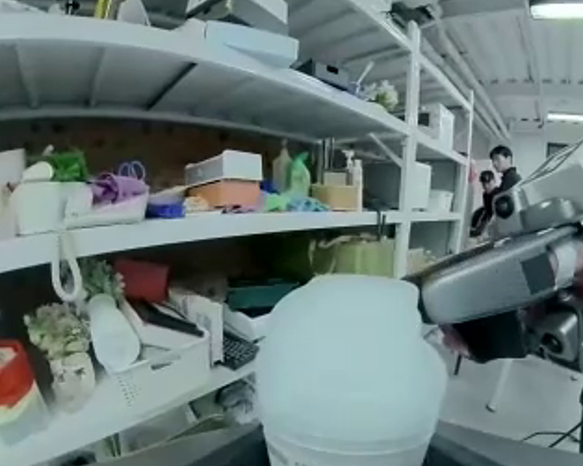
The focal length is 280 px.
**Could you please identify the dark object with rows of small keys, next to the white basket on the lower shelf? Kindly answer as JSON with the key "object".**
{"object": "keyboard"}

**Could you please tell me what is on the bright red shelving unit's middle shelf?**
The shelving unit is actually white rather than red, and its middle shelf holds boxes, bottles and other assorted items.

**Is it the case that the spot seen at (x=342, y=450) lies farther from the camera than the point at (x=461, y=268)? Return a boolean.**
false

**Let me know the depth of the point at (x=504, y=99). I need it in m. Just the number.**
3.360

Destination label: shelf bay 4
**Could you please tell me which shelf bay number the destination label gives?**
The destination label gives shelf bay 4.

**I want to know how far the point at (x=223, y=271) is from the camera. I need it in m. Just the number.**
1.425

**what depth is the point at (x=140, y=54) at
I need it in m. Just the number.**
0.612

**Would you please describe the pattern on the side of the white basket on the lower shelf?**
The side of the white basket has a pattern of small holes.

